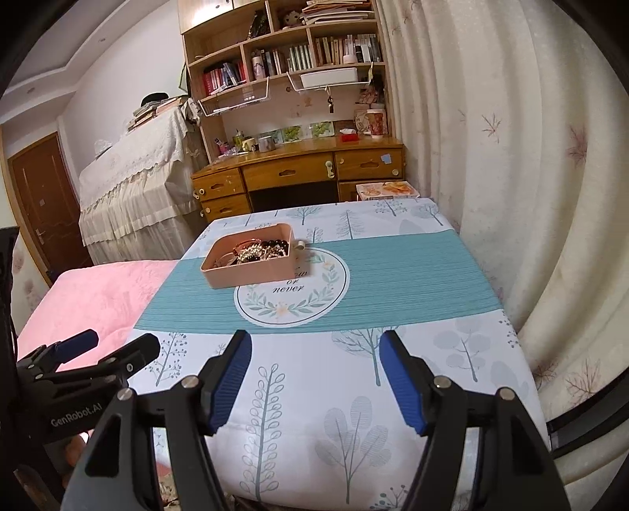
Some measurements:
Compared with the point at <359, 358>, is the point at <463, 393> farther from the camera? Reply YES or NO. Answer: NO
How far is the point at <411, 188> from where the picture was taken? Measure in cm. Tell me briefly. Answer: From where the picture was taken, the point at <411, 188> is about 94 cm away.
Compared with the point at <415, 126>, is the point at <475, 286> farther from the camera? Reply YES or NO. Answer: NO
